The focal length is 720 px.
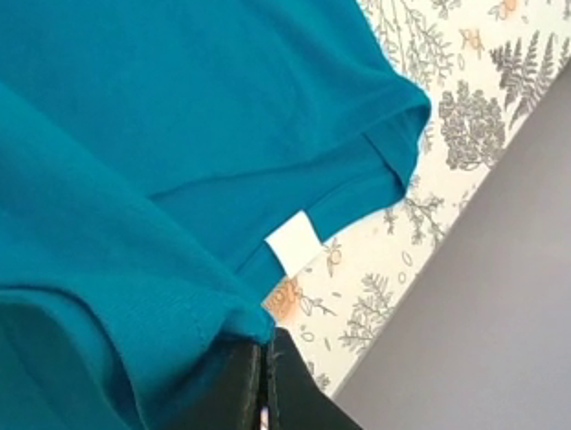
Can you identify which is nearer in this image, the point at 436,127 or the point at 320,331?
the point at 320,331

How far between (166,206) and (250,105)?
61 mm

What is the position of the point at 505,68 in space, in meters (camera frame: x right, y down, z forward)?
(0.138, -0.091, 0.459)

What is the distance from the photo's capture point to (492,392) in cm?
38.3

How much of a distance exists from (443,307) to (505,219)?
77mm

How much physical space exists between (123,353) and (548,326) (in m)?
0.315

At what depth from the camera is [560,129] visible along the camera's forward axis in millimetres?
513

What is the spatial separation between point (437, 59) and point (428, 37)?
0.047 ft

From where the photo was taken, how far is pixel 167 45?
300 millimetres

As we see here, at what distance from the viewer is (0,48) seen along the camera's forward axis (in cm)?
25.8

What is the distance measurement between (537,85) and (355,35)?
18.2 centimetres

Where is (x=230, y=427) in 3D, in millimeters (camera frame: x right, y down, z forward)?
(-7, 27, 92)

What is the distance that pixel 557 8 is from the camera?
488 mm

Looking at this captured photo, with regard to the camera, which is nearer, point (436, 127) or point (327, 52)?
point (327, 52)

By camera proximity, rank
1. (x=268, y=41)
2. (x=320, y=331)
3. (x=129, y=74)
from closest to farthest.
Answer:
1. (x=129, y=74)
2. (x=268, y=41)
3. (x=320, y=331)

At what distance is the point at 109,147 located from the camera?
288 mm

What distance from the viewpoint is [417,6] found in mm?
402

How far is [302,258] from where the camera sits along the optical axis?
354 mm

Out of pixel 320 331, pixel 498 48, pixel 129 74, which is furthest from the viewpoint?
pixel 498 48

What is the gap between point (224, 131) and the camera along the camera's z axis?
321mm

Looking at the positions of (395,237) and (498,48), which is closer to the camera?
(395,237)

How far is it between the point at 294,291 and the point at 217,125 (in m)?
0.096

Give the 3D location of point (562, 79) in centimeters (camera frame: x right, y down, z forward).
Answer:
(21.0, -10.2, 55.5)
